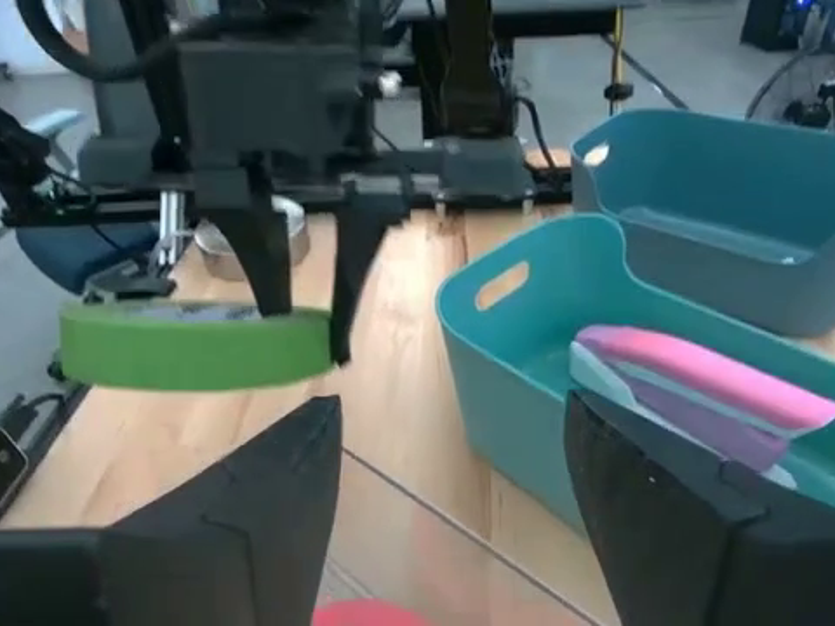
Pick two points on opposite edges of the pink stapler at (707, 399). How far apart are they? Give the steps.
Actual span ≈ 15.7 cm
Opposite edges: (572, 343), (796, 436)
Span in the image = √((796 - 572)² + (436 - 343)²) = 243 px
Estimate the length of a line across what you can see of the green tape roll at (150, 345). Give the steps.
Actual span ≈ 10.6 cm
Opposite edges: (61, 346), (327, 346)
Span in the image = 327 - 61 = 266 px
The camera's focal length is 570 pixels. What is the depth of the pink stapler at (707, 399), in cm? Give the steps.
Distance = focal length × actual span / span in the image = 570 × 15.7 / 243 = 36.8 cm
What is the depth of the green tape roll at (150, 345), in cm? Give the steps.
Distance = focal length × actual span / span in the image = 570 × 10.6 / 266 = 22.7 cm
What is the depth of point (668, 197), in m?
0.637
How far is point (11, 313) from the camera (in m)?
2.142
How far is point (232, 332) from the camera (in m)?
0.217
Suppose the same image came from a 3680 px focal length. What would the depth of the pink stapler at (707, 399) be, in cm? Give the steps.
Distance = focal length × actual span / span in the image = 3680 × 15.7 / 243 = 237.8 cm
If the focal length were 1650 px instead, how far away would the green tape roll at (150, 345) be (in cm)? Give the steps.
Distance = focal length × actual span / span in the image = 1650 × 10.6 / 266 = 65.8 cm
